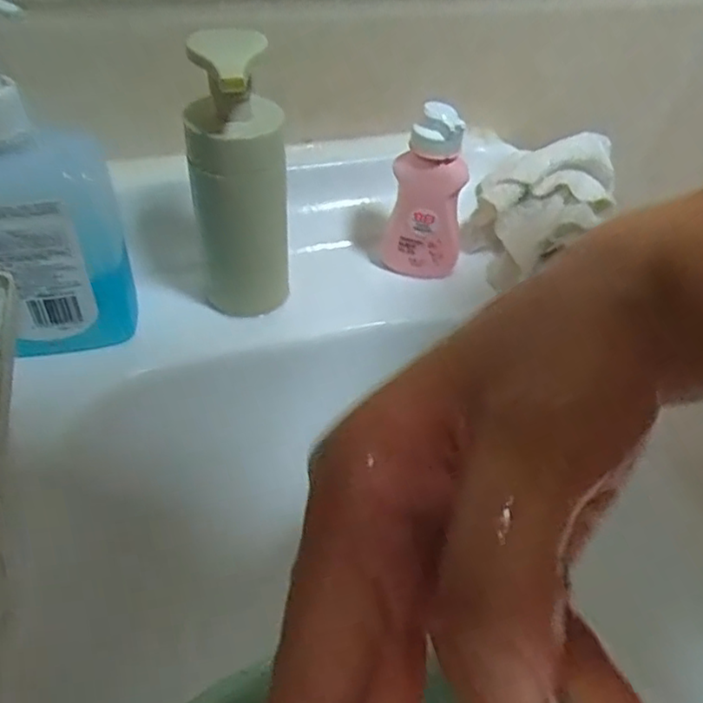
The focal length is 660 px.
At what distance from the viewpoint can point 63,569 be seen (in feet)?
1.17

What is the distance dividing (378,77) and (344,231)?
10.4 centimetres

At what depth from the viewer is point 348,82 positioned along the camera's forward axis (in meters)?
0.44

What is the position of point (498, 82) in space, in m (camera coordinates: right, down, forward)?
(0.103, -0.189, 0.462)

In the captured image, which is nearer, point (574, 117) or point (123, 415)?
point (123, 415)

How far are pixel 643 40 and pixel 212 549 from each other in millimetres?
450

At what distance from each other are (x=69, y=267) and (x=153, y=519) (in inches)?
5.89

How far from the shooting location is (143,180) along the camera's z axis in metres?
0.42

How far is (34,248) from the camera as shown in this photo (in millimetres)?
322

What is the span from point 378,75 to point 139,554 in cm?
33.7

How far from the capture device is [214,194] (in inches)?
13.82

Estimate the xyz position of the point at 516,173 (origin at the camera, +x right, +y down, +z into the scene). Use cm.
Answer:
(10.9, -11.8, 43.5)

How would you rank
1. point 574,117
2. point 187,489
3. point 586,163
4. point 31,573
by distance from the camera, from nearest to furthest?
point 31,573, point 187,489, point 586,163, point 574,117

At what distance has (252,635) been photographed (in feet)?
1.26

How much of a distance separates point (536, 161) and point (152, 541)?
34.1 centimetres

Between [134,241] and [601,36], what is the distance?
0.35 metres

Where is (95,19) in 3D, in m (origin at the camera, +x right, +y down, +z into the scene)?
(-0.143, -0.185, 0.367)

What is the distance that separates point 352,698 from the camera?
0.13 m

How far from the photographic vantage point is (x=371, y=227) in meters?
0.47

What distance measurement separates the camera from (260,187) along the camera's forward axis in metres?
0.36

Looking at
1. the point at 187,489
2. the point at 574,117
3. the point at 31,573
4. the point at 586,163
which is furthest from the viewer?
the point at 574,117

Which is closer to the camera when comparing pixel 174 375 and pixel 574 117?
pixel 174 375
